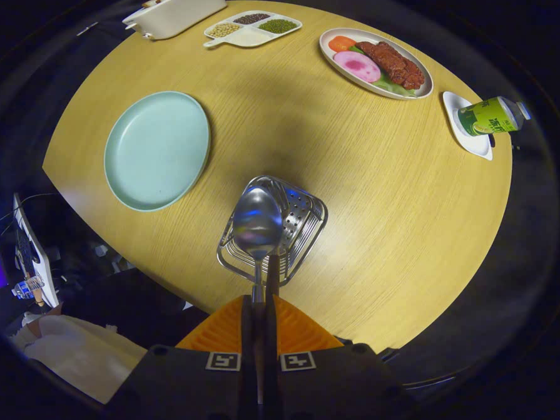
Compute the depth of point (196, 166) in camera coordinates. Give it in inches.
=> Its depth is about 10.1 in.
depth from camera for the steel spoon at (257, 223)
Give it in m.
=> Close to 0.140 m.
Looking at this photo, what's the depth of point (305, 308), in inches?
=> Looks like 11.0 in.
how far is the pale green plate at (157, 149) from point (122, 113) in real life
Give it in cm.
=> About 14.8 cm.
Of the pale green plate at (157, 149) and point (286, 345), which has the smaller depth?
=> Point (286, 345) is the nearer one.
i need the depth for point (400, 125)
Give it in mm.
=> 238 mm or so.
